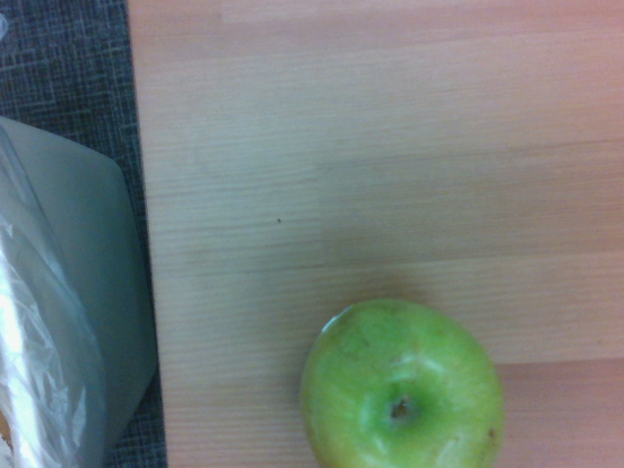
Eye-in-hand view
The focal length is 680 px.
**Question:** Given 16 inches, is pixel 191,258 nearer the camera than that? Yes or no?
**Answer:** yes

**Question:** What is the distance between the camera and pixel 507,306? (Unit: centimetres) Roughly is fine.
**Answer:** I'd estimate 23 centimetres.

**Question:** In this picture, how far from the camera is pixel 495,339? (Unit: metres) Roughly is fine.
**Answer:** The camera is 0.23 metres from pixel 495,339.

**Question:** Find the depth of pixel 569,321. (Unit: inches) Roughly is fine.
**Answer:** I'd say 9 inches.

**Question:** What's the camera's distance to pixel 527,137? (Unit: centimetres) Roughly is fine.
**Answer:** Its depth is about 23 centimetres.

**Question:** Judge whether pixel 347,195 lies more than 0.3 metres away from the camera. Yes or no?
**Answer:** no

